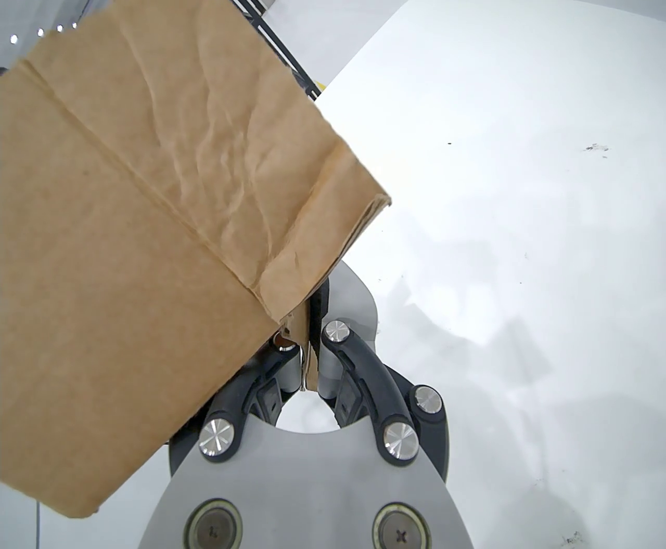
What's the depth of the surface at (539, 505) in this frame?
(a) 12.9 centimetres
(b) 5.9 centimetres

a

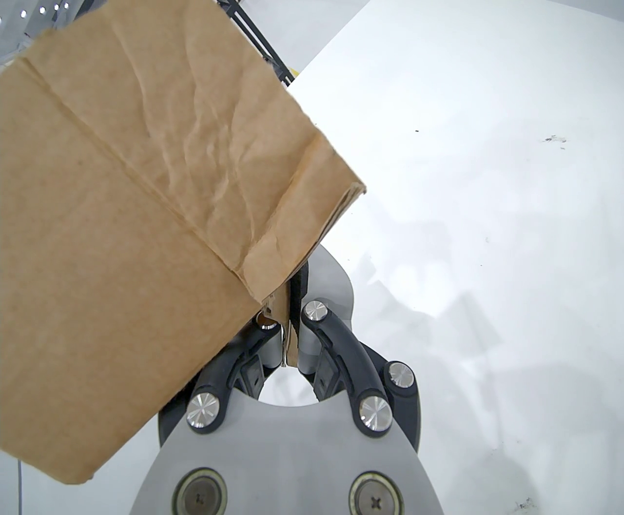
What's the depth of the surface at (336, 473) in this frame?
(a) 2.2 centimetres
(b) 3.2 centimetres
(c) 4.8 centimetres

c

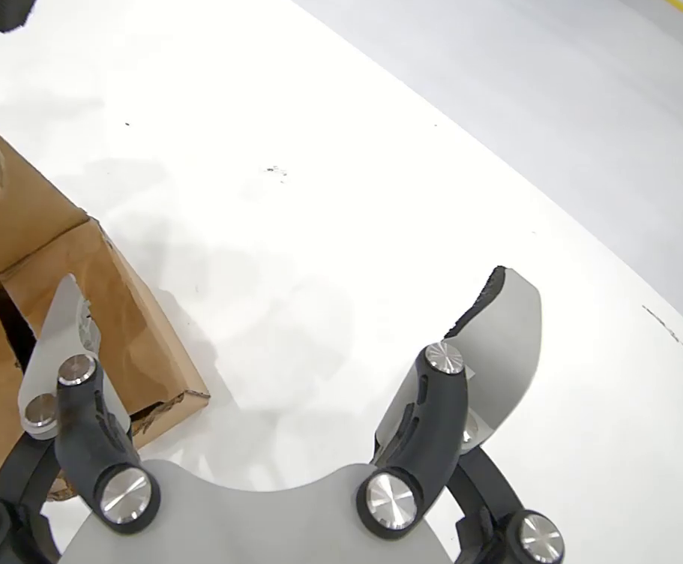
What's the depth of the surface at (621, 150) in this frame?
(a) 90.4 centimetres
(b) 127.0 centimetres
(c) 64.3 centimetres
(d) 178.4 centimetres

b

